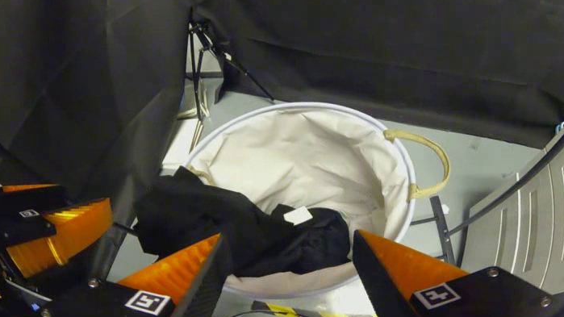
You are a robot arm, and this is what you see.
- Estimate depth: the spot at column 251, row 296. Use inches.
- about 13.4 inches
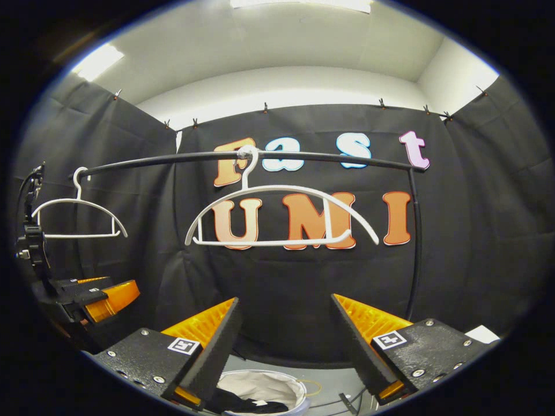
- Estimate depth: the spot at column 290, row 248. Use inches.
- about 39.8 inches
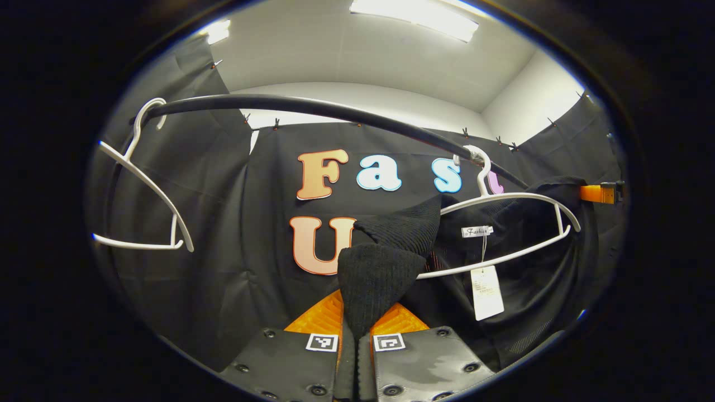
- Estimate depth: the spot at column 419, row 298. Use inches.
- about 6.2 inches
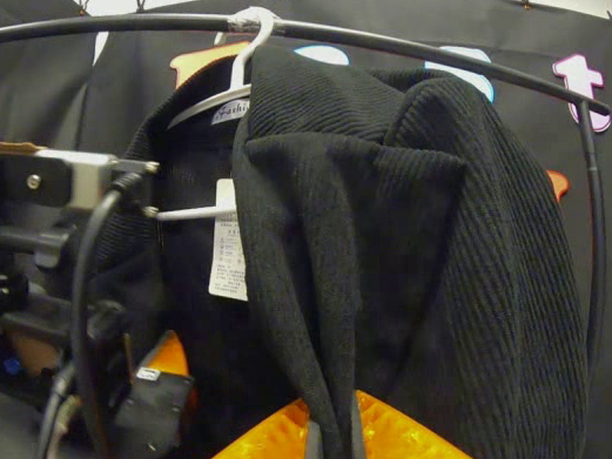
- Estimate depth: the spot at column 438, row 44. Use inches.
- about 38.8 inches
